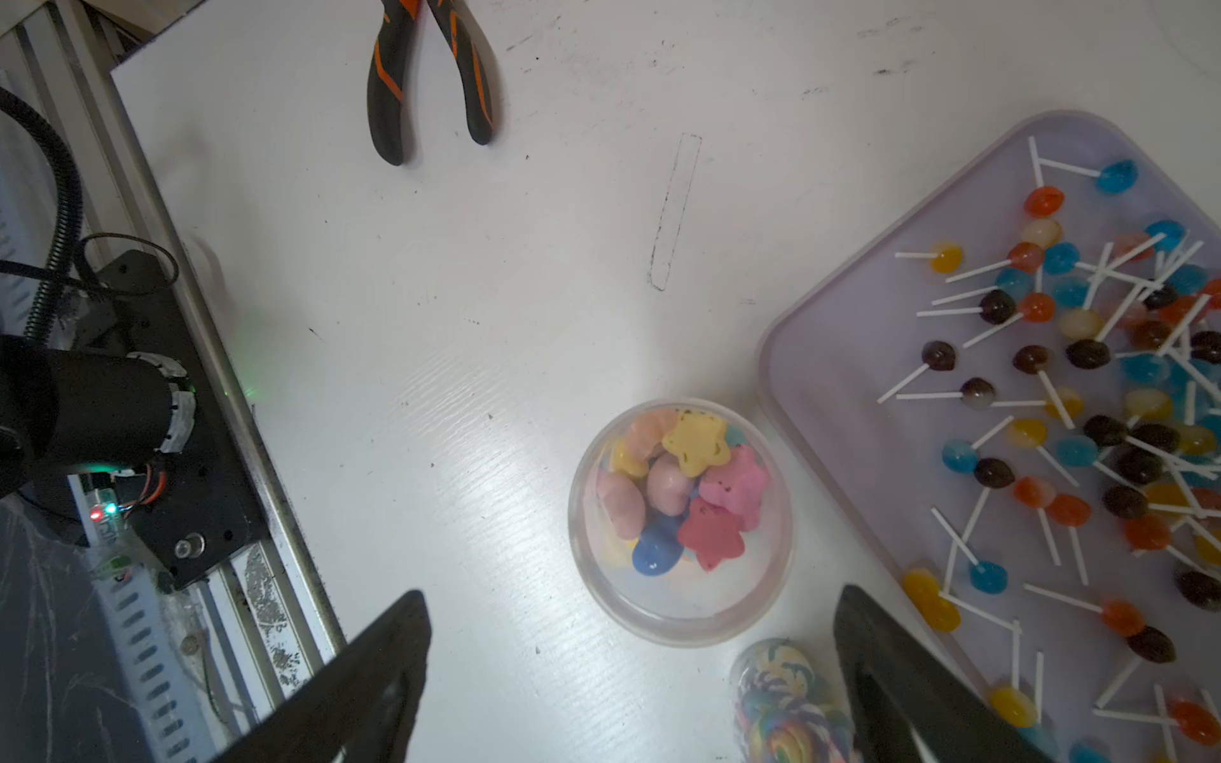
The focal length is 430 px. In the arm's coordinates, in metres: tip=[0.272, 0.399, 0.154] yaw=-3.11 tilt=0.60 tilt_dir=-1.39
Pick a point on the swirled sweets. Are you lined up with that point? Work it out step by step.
Swirled sweets: pixel (780, 701)
Going straight down, the gripper lands at: (647, 508)
Offset right in the image ≈ 0.060 m
Offset up in the image ≈ -0.071 m
Image right, in the arm's axes = (cos(yaw), sin(yaw)) = (cos(-3.11), sin(-3.11)) = (-1.000, -0.032)
Image up, in the arm's axes = (-sin(yaw), cos(yaw)) = (0.032, -1.000)
Move = offset right × image right + offset up × image up = 0.060 × (-1.000, -0.032) + (-0.071) × (0.032, -1.000) = (-0.062, 0.069) m
New position = tip + move = (0.272, 0.399) + (-0.062, 0.069) = (0.210, 0.468) m
Distance to move = √((-0.062)² + 0.069²) = 0.093 m
Lined up (within 0.02 m)? 0.093 ≥ 0.02, so no
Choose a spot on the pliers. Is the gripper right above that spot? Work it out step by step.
Pliers: pixel (390, 98)
Going straight down, the gripper lands at: (647, 508)
Offset right in the image ≈ -0.161 m
Offset up in the image ≈ 0.230 m
Image right, in the arm's axes = (cos(yaw), sin(yaw)) = (cos(-3.11), sin(-3.11)) = (-1.000, -0.032)
Image up, in the arm's axes = (-sin(yaw), cos(yaw)) = (0.032, -1.000)
Move = offset right × image right + offset up × image up = -0.161 × (-1.000, -0.032) + 0.230 × (0.032, -1.000) = (0.168, -0.225) m
New position = tip + move = (0.272, 0.399) + (0.168, -0.225) = (0.440, 0.174) m
Distance to move = √(0.168² + (-0.225)²) = 0.281 m
Lined up (within 0.02 m)? 0.281 ≥ 0.02, so no
